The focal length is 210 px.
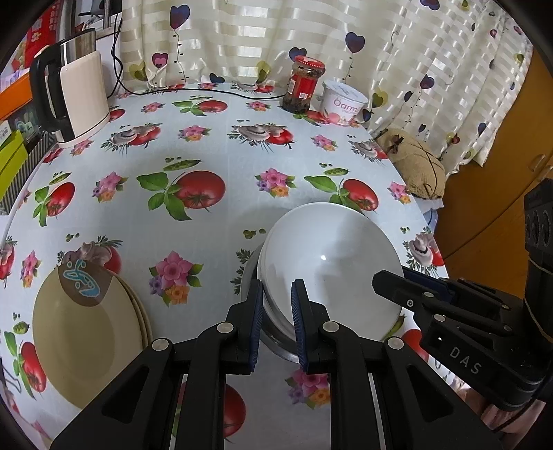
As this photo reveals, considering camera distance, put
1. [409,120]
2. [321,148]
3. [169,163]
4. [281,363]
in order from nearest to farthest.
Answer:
[281,363], [169,163], [321,148], [409,120]

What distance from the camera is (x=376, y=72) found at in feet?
1.24

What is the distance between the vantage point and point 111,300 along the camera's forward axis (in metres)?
0.14

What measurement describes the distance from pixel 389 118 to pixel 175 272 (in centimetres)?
73.6

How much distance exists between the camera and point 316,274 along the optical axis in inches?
6.81

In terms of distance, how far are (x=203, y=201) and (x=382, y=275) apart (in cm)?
21.1

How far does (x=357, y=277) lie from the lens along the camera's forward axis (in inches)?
6.65

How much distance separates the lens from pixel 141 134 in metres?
0.30

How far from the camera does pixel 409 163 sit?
53.4 centimetres

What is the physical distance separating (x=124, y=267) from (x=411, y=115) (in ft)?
3.02

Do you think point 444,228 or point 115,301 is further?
point 444,228

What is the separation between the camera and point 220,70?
412 mm

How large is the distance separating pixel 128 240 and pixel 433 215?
914 mm

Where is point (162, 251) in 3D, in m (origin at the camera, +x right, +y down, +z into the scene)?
(-0.119, 0.020, 0.204)

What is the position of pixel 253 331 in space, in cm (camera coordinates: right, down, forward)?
(-0.8, 3.9, 7.7)

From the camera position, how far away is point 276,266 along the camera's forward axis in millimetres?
140

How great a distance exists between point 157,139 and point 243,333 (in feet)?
1.14

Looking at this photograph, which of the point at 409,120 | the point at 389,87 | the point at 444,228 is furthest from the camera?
the point at 444,228

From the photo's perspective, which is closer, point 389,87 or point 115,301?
point 115,301

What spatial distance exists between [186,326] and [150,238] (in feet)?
0.34

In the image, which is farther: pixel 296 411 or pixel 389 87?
pixel 389 87

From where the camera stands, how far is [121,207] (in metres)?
0.22

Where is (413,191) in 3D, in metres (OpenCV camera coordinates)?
(0.421, -0.125, 0.537)
